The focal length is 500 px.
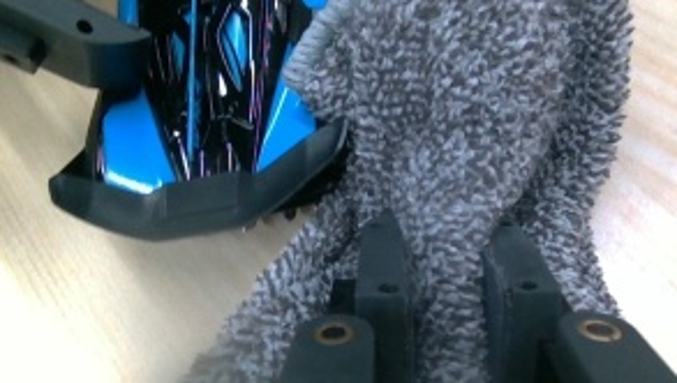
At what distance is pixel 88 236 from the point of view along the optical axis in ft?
0.499

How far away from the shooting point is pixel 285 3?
0.125 m

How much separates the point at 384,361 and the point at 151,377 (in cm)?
8.9

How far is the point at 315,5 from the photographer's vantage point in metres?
0.127

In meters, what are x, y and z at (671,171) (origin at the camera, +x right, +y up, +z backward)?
(0.080, 0.005, -0.113)

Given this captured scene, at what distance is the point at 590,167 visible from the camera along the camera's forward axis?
8.8 centimetres

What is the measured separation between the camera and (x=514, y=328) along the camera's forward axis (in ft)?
0.203

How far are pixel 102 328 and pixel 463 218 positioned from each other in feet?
0.361

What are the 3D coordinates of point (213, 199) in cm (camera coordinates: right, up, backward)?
(-2.5, -0.2, -10.7)

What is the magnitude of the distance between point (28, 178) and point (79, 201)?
0.227 ft

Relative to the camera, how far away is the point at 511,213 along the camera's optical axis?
0.276ft

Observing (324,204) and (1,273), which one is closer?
(324,204)

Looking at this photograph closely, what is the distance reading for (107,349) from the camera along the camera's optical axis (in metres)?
0.137

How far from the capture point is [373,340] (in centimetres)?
6.0

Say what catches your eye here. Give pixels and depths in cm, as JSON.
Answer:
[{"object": "grey towel", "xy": [472, 95], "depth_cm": 7.5}]

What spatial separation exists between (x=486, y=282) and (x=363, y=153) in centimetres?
3.0

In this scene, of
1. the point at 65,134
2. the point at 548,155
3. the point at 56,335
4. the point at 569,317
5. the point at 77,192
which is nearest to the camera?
the point at 569,317

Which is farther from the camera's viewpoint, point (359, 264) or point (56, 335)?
point (56, 335)
